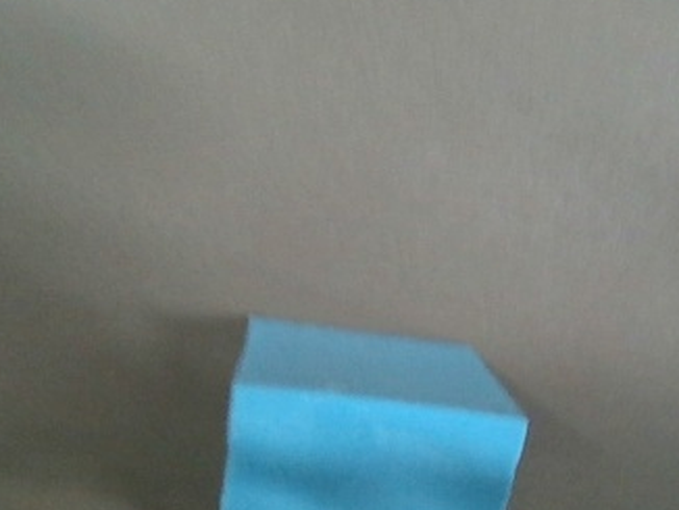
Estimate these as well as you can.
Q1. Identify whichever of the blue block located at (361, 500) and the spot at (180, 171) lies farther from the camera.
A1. The spot at (180, 171)

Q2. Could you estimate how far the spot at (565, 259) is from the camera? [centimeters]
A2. 20.8 cm

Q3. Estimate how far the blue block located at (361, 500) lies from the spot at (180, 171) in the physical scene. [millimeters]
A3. 91 mm

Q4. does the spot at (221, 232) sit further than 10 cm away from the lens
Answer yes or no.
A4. Yes

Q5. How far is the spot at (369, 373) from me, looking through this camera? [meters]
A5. 0.170 m

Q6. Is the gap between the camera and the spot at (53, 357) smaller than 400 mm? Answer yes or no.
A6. Yes

